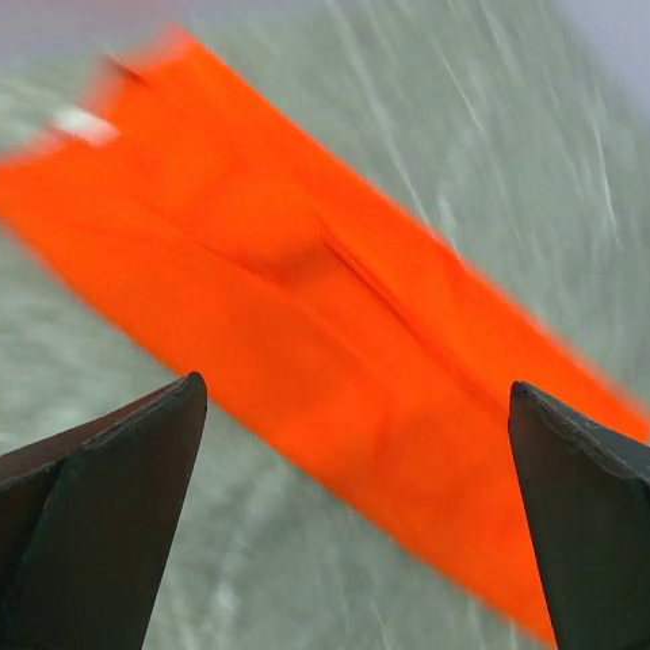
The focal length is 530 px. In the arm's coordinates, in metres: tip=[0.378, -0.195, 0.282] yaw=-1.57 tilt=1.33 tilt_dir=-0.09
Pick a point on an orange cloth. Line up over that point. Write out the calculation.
Orange cloth: at (217, 233)
Going straight down, the gripper lands at: (244, 498)
Error right in the picture ≈ -0.047 m
Error up in the picture ≈ 0.200 m
Picture right, in the arm's axes = (cos(yaw), sin(yaw)) = (cos(-1.57), sin(-1.57)) = (0.001, -1.000)
Picture up, in the arm's axes = (-sin(yaw), cos(yaw)) = (1.000, 0.001)
Move = error right * picture right + error up * picture up = -0.047 * (0.001, -1.000) + 0.200 * (1.000, 0.001) = (0.200, 0.047) m
New position = tip + move = (0.378, -0.195) + (0.200, 0.047) = (0.578, -0.148) m
Length of the move = sqrt(0.200^2 + 0.047^2) = 0.205 m
Lined up already (within 0.02 m)? 0.205 >= 0.02, so no
